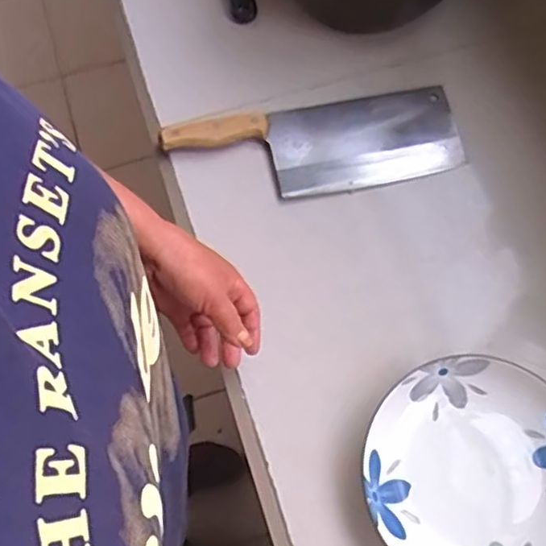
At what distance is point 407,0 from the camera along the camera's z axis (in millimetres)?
643

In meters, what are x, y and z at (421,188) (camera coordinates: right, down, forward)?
(0.160, -0.091, 0.690)

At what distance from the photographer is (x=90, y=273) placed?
0.272 metres

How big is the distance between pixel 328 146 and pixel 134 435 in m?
0.494

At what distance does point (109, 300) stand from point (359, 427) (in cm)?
36.1

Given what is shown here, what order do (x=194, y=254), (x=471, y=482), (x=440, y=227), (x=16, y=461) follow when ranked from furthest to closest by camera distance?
(x=440, y=227), (x=471, y=482), (x=194, y=254), (x=16, y=461)

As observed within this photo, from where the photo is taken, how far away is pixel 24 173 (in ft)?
0.872

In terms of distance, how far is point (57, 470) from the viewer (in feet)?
0.692

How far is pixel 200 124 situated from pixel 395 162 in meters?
0.213

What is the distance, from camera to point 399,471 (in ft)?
1.844

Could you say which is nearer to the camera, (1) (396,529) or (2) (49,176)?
(2) (49,176)

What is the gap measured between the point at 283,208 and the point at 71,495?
0.489 metres

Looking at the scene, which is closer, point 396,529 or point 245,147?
point 396,529

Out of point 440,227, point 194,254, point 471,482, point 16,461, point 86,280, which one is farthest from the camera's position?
point 440,227

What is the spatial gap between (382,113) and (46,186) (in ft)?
1.675

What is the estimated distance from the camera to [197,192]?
0.718 meters

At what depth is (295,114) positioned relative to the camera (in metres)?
0.720

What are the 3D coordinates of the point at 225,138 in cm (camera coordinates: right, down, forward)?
(-5.0, -14.3, 69.2)

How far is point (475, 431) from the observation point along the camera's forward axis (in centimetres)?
57.6

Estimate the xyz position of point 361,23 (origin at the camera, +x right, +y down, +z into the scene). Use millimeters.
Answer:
(97, -274, 711)

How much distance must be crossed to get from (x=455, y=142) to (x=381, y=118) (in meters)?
0.084

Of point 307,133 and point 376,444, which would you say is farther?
point 307,133

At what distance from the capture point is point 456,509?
551 mm
